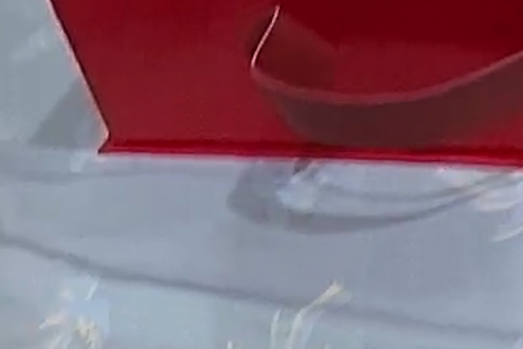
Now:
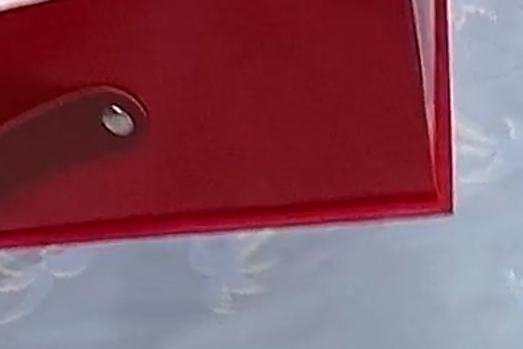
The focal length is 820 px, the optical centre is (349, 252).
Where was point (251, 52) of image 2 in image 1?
out of view
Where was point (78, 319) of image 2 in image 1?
out of view
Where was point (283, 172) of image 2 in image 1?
out of view
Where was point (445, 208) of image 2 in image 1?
out of view
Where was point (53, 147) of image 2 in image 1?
out of view
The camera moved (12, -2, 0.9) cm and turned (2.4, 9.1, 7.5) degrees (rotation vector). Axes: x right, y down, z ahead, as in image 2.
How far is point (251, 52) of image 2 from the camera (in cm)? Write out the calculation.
In image 1: out of view, so can't triangulate
Depth ≈ 22.8 cm
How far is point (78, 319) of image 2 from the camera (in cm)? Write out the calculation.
In image 1: out of view, so can't triangulate
Depth ≈ 25.5 cm
